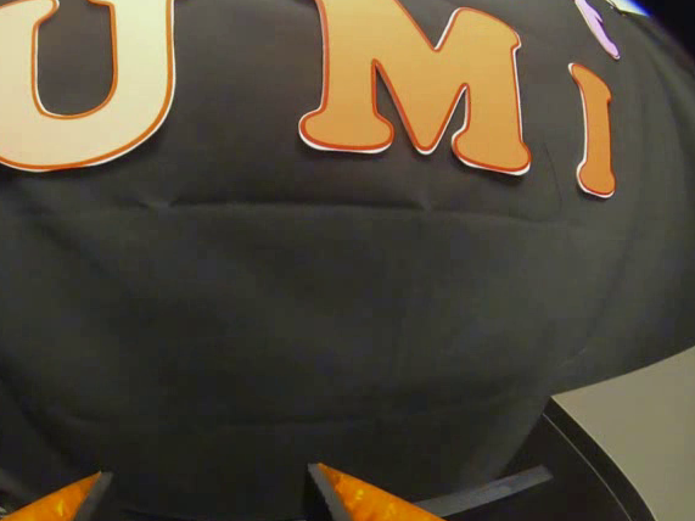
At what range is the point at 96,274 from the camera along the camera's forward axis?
431mm

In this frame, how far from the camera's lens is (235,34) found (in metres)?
0.399

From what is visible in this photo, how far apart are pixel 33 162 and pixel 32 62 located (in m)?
0.160

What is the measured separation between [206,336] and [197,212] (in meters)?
0.191

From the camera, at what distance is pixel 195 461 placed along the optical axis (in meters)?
0.554

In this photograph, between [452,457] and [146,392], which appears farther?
[452,457]

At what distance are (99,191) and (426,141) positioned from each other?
1.383 ft

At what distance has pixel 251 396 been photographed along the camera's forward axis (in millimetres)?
542

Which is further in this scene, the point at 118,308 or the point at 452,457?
the point at 452,457

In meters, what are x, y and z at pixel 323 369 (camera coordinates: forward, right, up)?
(0.562, -0.031, -0.180)

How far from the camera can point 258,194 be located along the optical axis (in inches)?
18.30

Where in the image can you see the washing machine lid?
(648, 454)

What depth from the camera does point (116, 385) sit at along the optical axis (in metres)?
0.477

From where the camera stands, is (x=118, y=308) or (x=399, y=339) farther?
(x=399, y=339)

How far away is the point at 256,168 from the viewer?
455mm

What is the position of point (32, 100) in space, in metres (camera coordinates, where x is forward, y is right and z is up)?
(0.340, -0.348, 0.253)

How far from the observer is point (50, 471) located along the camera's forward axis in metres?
0.491

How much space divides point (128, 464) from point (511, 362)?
0.727 m
